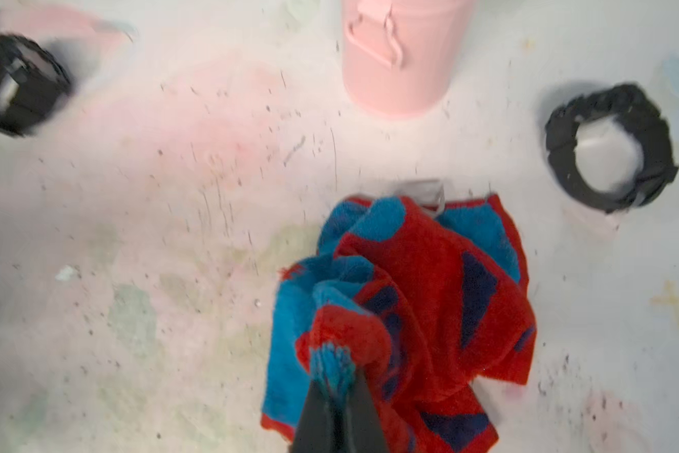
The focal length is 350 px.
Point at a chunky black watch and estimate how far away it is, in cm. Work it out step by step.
Position in the image: (620, 103)
Opposite edges: (553, 168), (669, 133)
Size in the image = √((669 - 553)² + (168 - 133)²) = 121 px
True size ≈ 8.5 cm
Depth = focal length · true size / size in the image = 350 · 8.5 / 121 = 24.6 cm
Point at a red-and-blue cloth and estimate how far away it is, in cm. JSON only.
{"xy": [412, 271], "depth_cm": 19.2}
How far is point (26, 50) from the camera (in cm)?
29.4
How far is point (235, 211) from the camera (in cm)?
27.4
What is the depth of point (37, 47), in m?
0.312
